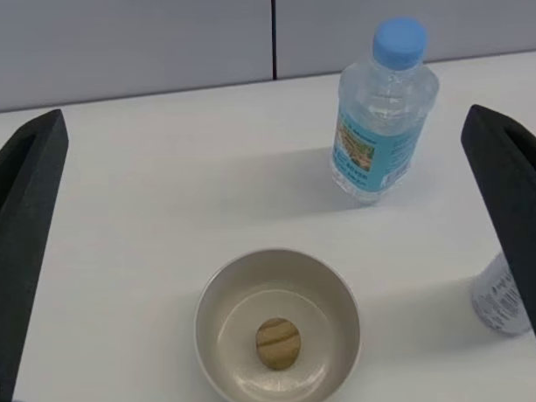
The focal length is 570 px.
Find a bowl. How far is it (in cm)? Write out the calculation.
Position in the image: (325, 359)
Edge pixels: (195, 333), (359, 333)
Span in pixels = 359 - 195 = 164 px
Physical span ≈ 11.8 cm
Distance from the camera = focal length · physical span / span in pixels = 570 · 11.8 / 164 = 41.0 cm
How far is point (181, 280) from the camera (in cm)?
47.0
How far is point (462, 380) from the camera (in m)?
0.407
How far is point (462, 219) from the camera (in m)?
0.472
